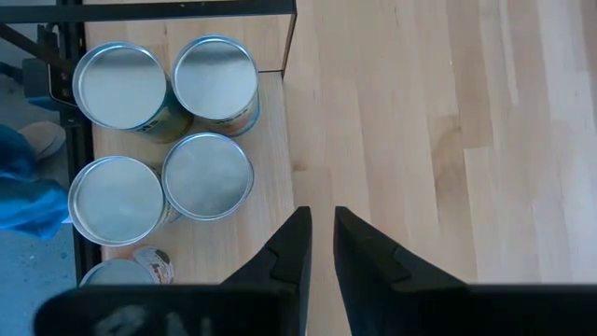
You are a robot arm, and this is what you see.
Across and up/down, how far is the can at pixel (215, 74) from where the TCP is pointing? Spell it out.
left: eight centimetres; up: four centimetres
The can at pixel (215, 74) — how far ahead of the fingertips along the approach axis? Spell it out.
sixteen centimetres
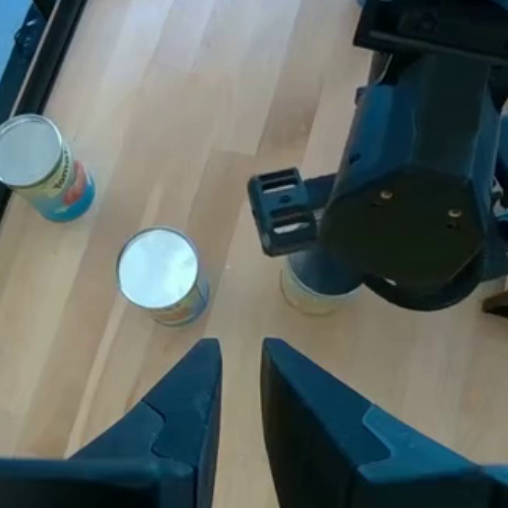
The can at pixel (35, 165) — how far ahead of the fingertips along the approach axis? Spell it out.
thirty-five centimetres
